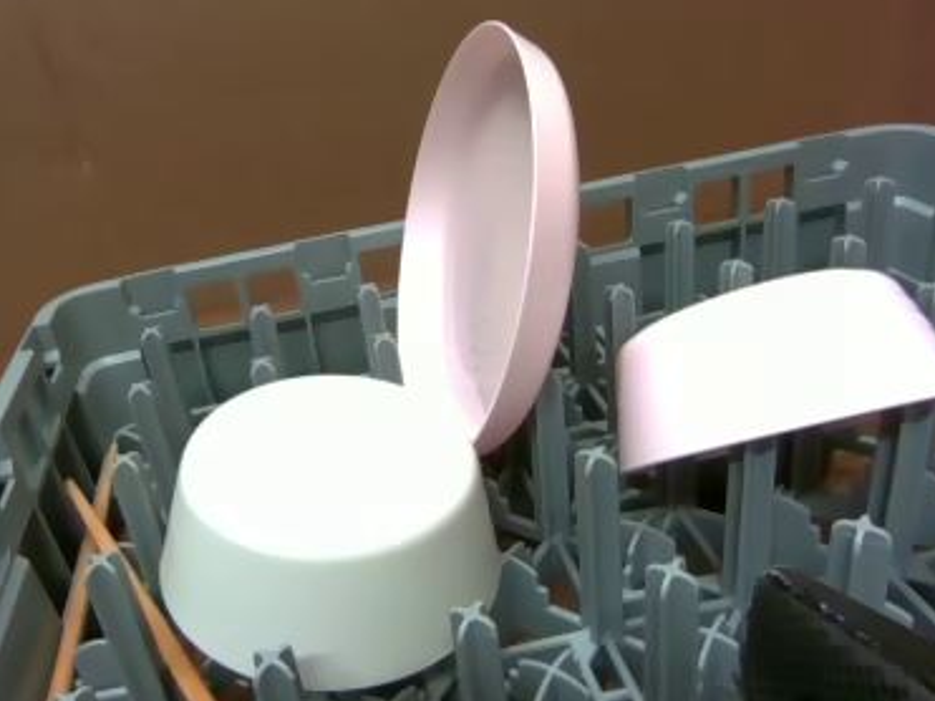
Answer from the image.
- fingertip-to-grey dish rack at x=593, y=656 lateral offset: 8.2 centimeters to the right
- tool tip to the grey dish rack at x=593, y=656 along axis: 13.5 centimeters
- Vertical direction from the gripper's centerline to the grey dish rack at x=593, y=656 in wrist view: down
